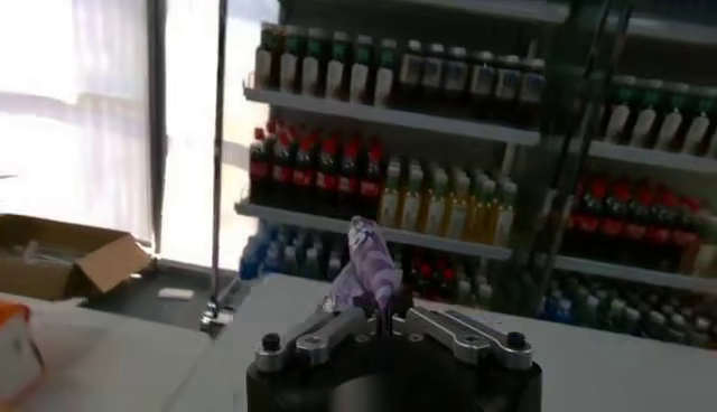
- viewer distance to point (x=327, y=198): 1189 millimeters
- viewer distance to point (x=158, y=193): 1878 millimeters
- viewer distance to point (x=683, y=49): 1242 millimeters
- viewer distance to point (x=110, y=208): 1969 millimeters
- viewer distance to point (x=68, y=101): 1828 millimeters
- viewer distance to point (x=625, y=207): 1130 millimeters
